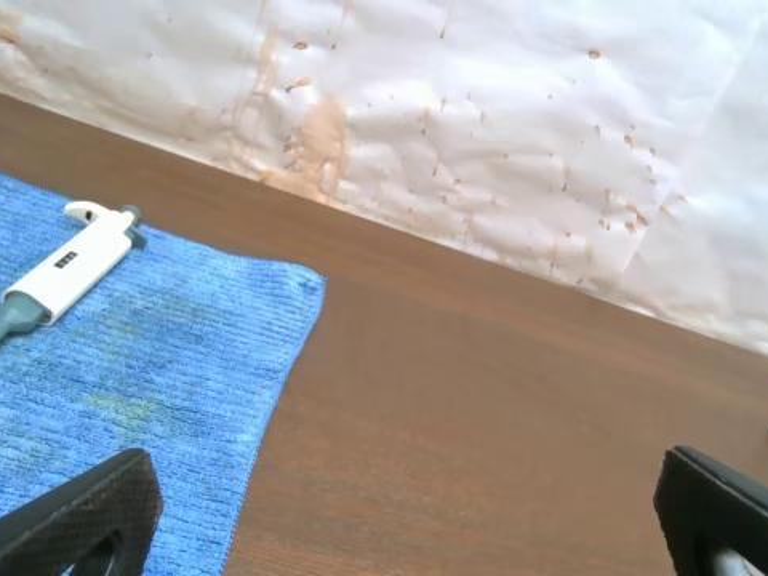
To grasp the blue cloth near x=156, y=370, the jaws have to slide left.
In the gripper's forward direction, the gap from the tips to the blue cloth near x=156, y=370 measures seven inches.
